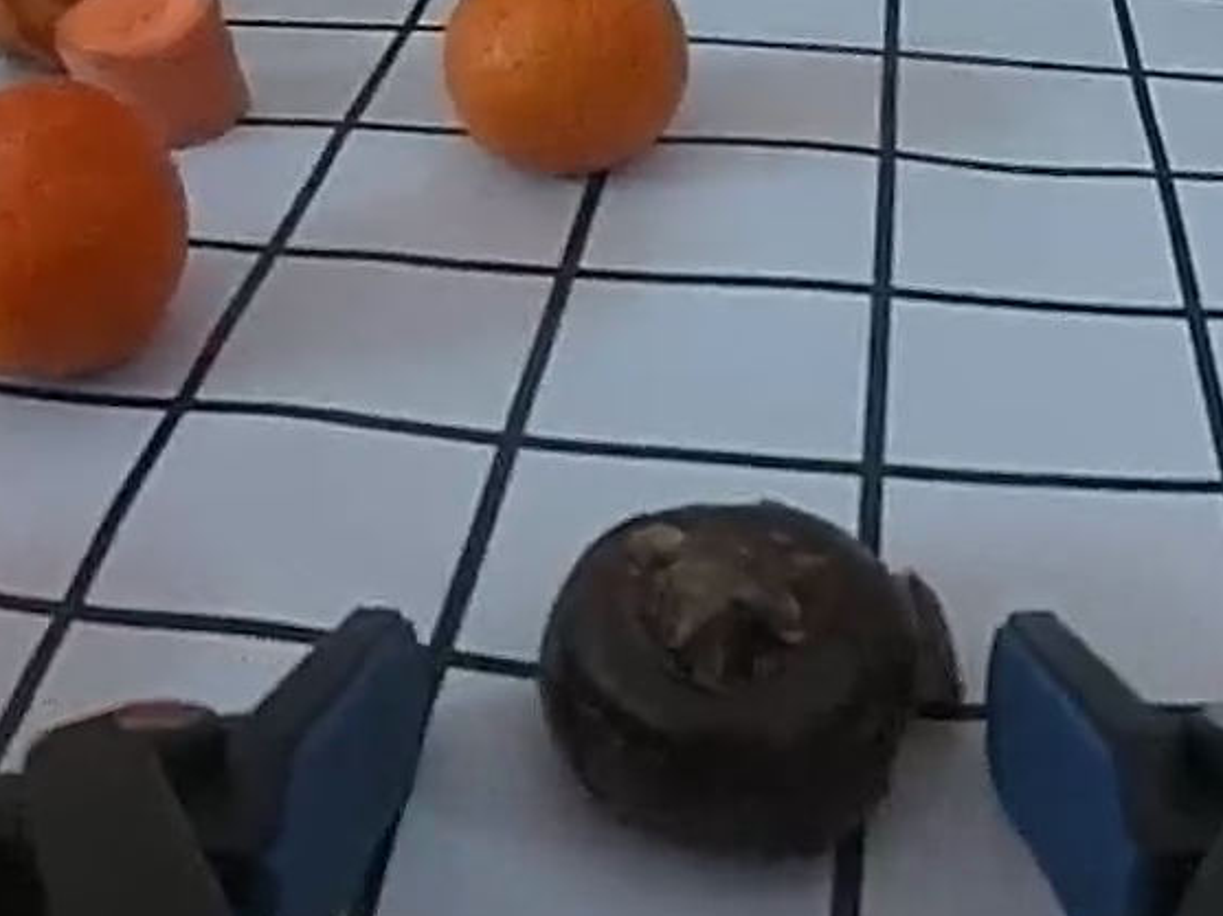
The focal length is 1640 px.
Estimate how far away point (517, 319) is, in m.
0.236
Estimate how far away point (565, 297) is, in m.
0.241
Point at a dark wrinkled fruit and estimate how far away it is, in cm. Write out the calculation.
Pixel: (732, 664)
Edge pixels: (573, 571), (889, 779)
Size in pixels = √((889 − 573)² + (779 − 571)²) = 378 px
Physical size ≈ 3.4 cm
Depth = focal length × physical size / size in pixels = 1640 × 3.4 / 378 = 14.8 cm
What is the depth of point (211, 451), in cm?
20.9
